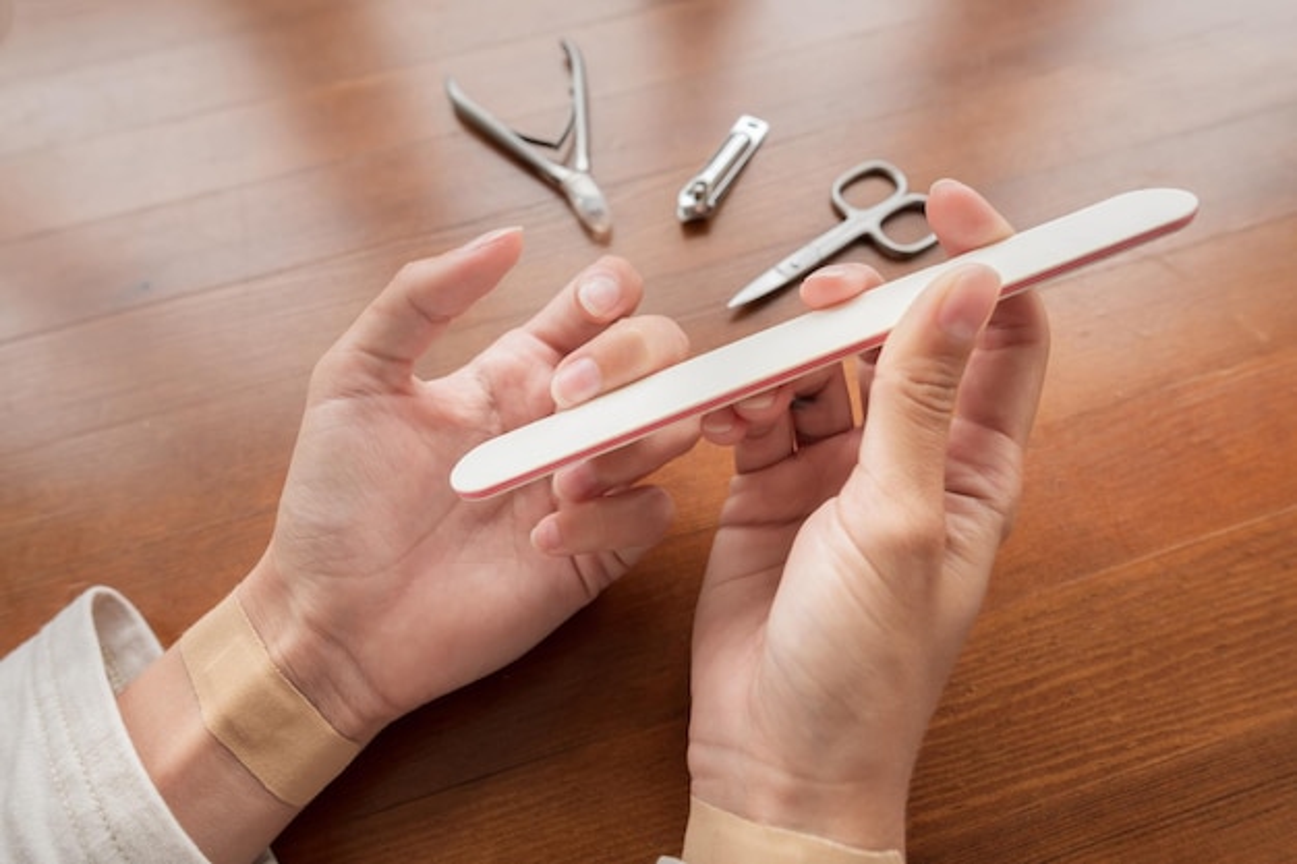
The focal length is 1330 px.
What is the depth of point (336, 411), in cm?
32.1
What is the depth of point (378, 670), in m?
0.32
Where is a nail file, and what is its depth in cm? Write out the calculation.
Position in the image: (804, 344)
Edge pixels: (450, 481), (1190, 195)
Size in pixels = √((1190 − 450)² + (481 − 195)²) = 793 px
True size ≈ 17.3 cm
Distance = focal length × true size ÷ size in pixels = 1330 × 17.3 ÷ 793 = 29.0 cm
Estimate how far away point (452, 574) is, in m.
0.33
